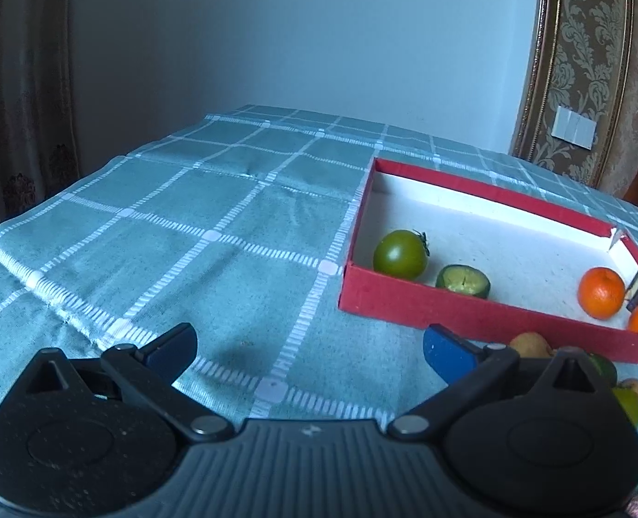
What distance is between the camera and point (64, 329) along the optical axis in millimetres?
151

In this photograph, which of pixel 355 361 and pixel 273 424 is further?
pixel 355 361

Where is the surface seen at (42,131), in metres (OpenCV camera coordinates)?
(-0.744, -0.334, 0.655)

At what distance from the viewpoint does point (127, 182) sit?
12.02 inches

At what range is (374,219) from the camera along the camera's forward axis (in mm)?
287

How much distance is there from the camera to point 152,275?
7.90 inches

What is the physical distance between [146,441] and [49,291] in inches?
7.18

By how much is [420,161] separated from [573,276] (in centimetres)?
26.9

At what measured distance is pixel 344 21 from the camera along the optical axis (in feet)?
2.16

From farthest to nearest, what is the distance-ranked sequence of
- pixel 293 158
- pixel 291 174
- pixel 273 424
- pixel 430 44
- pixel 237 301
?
pixel 430 44
pixel 293 158
pixel 291 174
pixel 237 301
pixel 273 424

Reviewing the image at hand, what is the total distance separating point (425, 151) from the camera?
0.48 m

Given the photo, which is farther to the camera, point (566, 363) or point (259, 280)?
point (259, 280)

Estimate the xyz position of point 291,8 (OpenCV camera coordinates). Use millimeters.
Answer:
(-61, -575, 639)

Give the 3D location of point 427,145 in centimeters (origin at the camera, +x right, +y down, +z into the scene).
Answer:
(18.5, -19.0, 53.8)

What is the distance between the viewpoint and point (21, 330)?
0.14m

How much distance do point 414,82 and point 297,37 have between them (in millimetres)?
302

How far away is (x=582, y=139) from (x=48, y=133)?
4.918 ft

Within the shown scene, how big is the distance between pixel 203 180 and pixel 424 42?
677mm

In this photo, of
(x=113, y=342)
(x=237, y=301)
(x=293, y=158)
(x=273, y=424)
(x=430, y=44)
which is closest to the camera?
(x=273, y=424)

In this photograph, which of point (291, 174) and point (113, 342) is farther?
point (291, 174)

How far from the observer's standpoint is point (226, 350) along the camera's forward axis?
16.5 cm

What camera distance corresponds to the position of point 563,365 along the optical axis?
0.256 ft

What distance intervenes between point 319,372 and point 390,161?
22.9 centimetres
